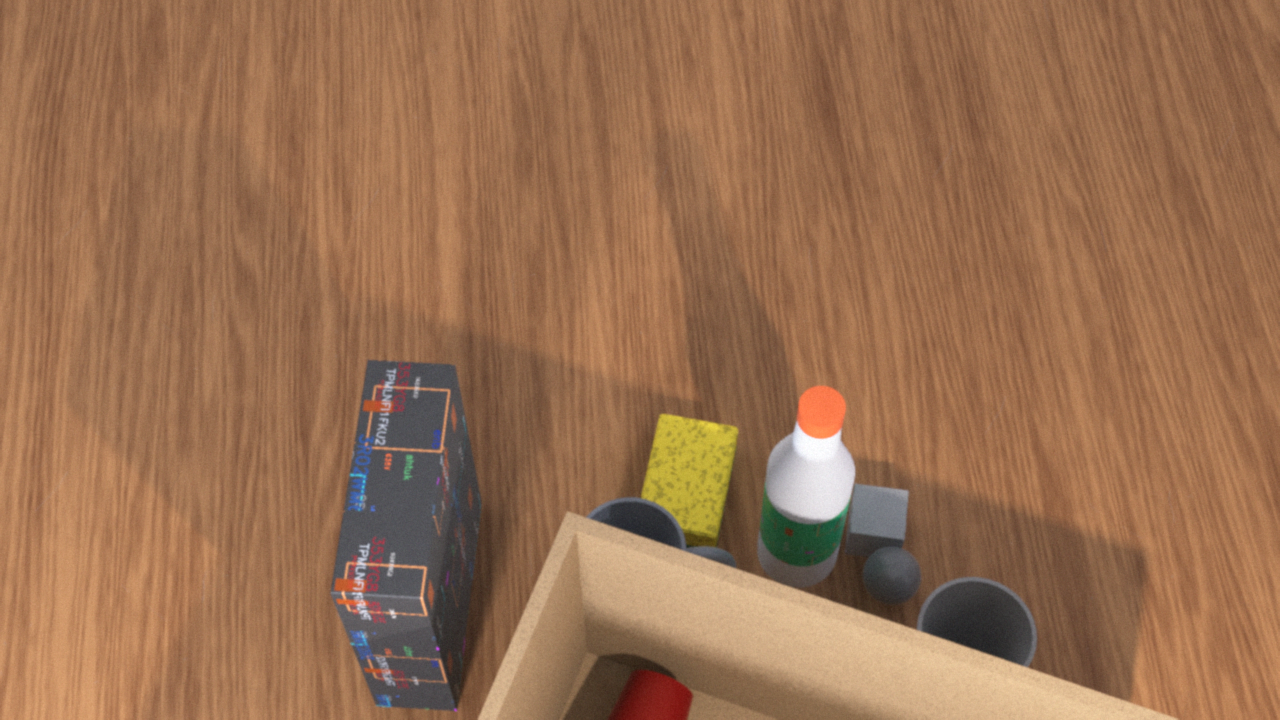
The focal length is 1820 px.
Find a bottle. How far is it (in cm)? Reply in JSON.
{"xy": [807, 494], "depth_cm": 122.4}
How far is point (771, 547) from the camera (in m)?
1.314
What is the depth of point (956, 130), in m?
1.557
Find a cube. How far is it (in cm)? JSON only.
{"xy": [876, 519], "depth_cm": 133.6}
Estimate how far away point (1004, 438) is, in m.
1.413
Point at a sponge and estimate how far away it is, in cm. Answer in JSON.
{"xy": [691, 474], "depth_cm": 136.5}
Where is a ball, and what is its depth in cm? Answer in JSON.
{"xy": [892, 576], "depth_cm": 131.3}
